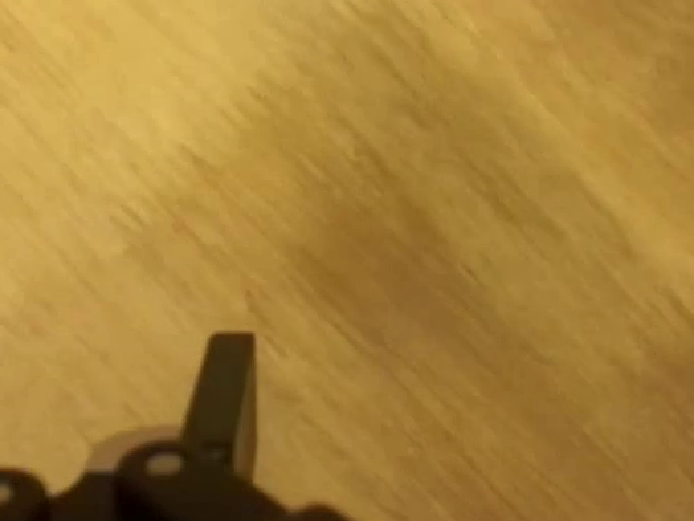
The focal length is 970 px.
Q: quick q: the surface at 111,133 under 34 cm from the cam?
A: Yes
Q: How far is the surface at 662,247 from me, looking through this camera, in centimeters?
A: 17.1 cm
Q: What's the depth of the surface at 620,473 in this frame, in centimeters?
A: 18.5 cm
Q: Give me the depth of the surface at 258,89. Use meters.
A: 0.167 m
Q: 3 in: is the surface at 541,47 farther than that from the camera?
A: Yes
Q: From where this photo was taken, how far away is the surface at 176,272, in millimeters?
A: 178 mm
